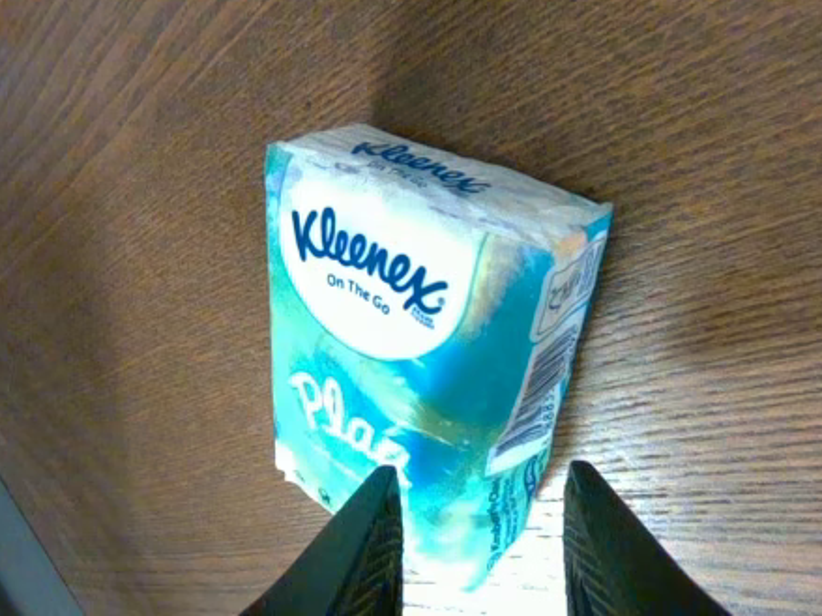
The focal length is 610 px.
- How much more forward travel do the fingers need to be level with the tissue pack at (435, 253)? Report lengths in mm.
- 5 millimeters.
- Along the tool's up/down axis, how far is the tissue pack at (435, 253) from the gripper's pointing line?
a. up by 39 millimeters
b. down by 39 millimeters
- a
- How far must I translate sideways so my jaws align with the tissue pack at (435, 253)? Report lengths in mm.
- Left by 6 millimeters.
